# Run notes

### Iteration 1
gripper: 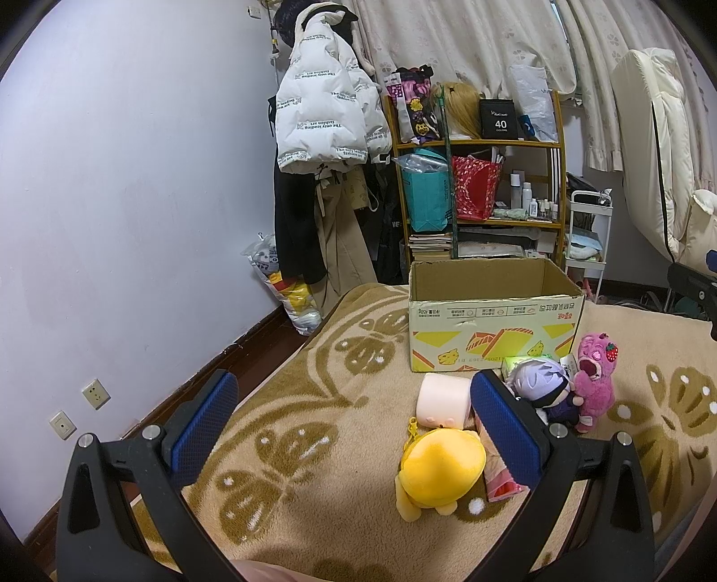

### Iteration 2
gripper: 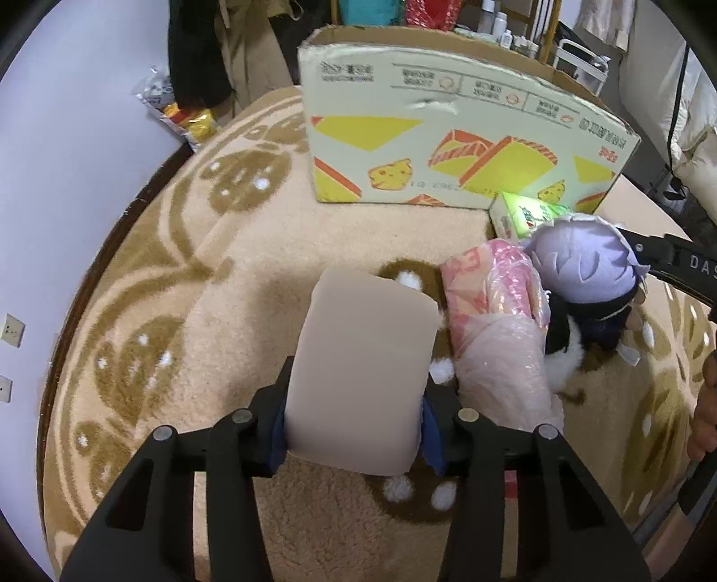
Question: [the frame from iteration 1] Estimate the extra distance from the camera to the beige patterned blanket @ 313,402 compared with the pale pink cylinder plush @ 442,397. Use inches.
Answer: 4.7 inches more distance.

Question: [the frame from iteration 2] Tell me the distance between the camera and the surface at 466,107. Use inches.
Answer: The surface at 466,107 sits about 4.6 inches away.

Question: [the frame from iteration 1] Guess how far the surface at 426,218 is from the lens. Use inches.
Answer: Depth: 41.4 inches.

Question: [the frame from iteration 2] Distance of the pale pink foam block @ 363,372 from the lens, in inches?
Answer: Looks like 3.5 inches.

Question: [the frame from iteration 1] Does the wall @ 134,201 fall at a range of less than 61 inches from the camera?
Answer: yes

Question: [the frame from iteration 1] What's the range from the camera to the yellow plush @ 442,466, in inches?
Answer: Roughly 8.1 inches from the viewpoint.

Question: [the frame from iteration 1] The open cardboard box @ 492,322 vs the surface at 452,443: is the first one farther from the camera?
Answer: yes

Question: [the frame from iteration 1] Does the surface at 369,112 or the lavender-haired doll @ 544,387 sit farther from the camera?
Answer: I think the surface at 369,112.

